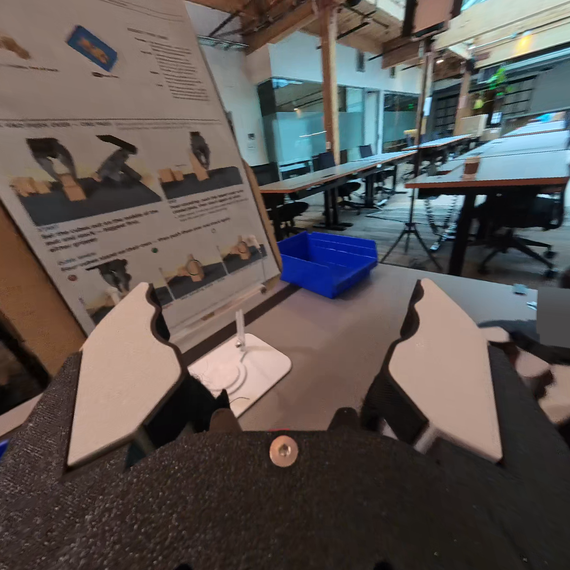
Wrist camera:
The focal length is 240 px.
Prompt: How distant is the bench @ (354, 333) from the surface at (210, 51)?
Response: It's about 5.88m.

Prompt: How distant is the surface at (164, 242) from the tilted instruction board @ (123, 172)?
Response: It's about 0.09m.

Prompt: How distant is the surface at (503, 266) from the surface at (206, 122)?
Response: It's about 2.48m.

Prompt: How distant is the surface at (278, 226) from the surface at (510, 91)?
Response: It's about 6.15m.

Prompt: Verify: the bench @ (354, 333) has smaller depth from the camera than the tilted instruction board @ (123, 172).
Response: Nope.

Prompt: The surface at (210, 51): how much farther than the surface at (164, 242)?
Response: The gap is 3.96m.

